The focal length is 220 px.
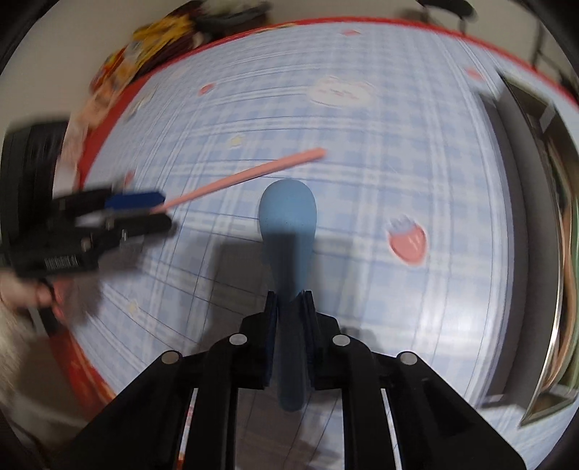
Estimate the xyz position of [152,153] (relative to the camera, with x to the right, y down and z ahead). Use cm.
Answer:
(-17.1, -11.0, 23.0)

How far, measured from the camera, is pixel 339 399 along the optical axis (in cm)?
10.5

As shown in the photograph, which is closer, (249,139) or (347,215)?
(347,215)

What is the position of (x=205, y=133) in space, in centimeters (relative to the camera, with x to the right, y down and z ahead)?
(-8.8, -11.3, 20.5)

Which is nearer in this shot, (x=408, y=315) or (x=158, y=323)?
(x=408, y=315)

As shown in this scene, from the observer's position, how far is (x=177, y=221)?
0.178 m

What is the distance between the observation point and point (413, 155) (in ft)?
0.439

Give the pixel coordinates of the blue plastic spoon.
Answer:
[288, 216]

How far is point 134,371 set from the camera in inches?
5.95

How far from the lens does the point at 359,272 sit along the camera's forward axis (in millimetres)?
125

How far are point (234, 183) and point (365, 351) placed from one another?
0.150m

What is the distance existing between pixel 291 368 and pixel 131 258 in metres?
0.186

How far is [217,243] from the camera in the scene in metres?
0.159

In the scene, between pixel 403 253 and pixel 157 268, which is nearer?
pixel 403 253

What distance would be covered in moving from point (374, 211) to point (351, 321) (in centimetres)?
6.9

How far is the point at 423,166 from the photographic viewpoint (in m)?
0.130

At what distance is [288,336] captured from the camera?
12.1 centimetres

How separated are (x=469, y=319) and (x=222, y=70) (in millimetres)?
397
